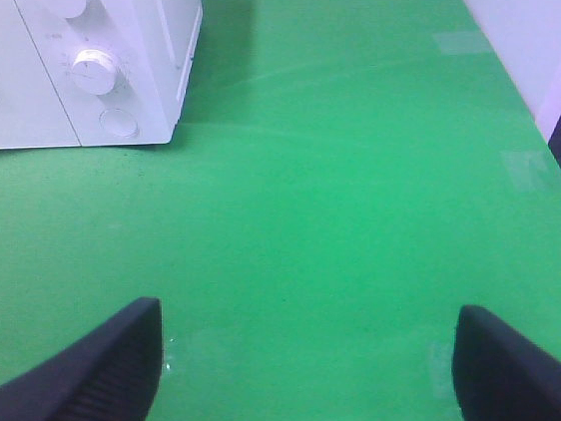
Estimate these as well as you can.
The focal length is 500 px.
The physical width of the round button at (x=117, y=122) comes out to 34mm.
